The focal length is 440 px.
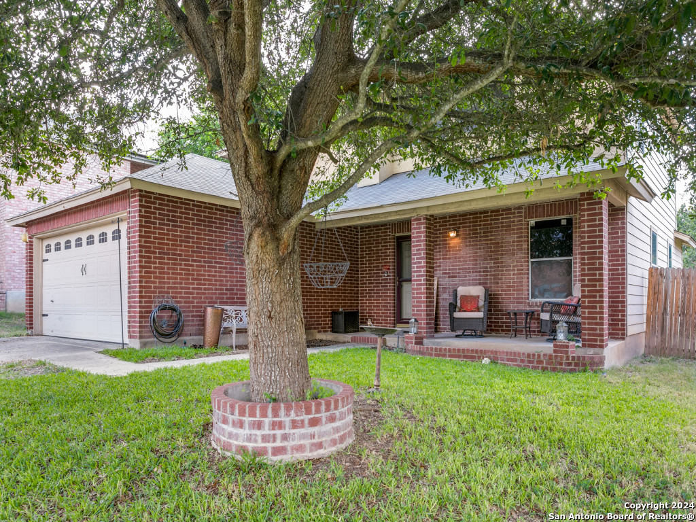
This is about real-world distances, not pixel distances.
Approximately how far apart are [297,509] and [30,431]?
243 cm

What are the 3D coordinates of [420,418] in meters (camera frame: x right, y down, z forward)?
(0.62, 1.34, 3.75)

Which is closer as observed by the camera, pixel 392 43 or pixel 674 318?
pixel 392 43

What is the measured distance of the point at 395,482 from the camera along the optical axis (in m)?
2.56

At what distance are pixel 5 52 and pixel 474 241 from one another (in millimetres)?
7866

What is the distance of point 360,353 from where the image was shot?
7.55 meters

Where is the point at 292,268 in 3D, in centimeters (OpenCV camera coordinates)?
(-42, 6, 331)

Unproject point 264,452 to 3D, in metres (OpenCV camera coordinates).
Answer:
(-0.53, 1.22, 2.82)

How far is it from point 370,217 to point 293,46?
3987 mm

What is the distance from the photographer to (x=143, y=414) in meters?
3.73

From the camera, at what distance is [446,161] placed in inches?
177

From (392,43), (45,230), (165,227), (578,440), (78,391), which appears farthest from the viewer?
(45,230)

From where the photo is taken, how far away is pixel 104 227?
8492 mm

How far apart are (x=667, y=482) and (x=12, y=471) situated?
393 centimetres

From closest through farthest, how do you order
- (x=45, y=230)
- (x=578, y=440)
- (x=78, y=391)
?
(x=578, y=440) < (x=78, y=391) < (x=45, y=230)

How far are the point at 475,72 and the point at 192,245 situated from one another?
6129 millimetres

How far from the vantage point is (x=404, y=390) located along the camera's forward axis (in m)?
4.74

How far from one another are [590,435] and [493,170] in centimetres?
251

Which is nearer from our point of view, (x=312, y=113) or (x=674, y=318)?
(x=312, y=113)

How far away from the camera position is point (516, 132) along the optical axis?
4.31 m

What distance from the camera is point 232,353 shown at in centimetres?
744

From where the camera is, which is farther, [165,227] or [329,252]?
[329,252]

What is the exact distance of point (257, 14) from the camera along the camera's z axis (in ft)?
8.79
